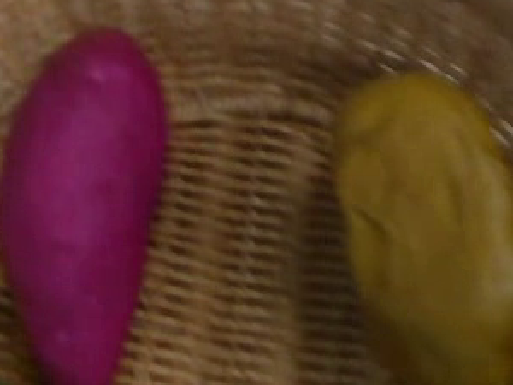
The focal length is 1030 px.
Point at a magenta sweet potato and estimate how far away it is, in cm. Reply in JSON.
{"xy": [84, 156], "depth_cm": 29.7}
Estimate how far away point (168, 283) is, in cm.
33.3
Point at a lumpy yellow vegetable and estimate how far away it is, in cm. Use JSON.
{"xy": [442, 259], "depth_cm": 25.9}
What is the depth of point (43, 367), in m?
0.304
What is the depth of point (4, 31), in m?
0.322
